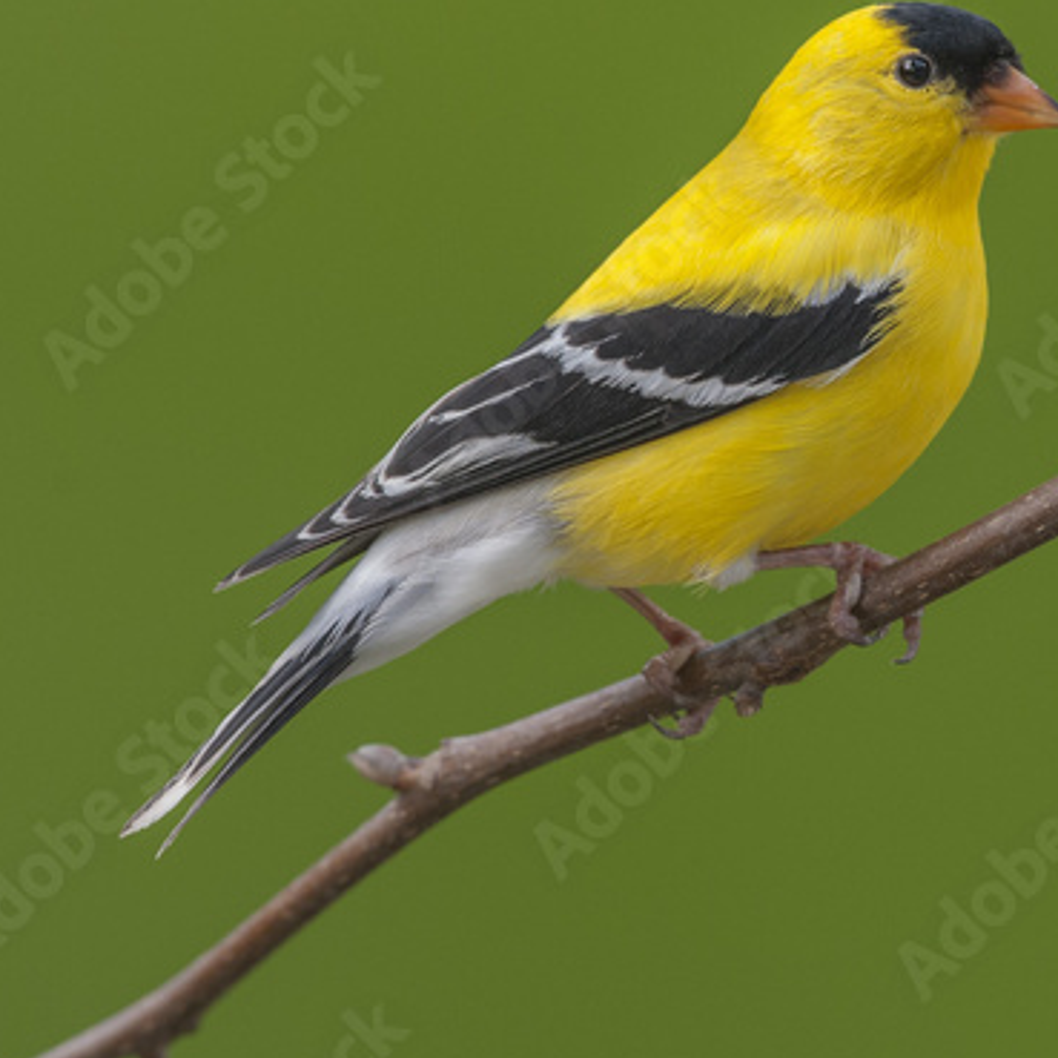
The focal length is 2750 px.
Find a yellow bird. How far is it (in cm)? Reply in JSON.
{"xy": [692, 379], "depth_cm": 28.1}
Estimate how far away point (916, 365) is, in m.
0.281
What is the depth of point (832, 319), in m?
0.281
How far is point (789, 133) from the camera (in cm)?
29.8
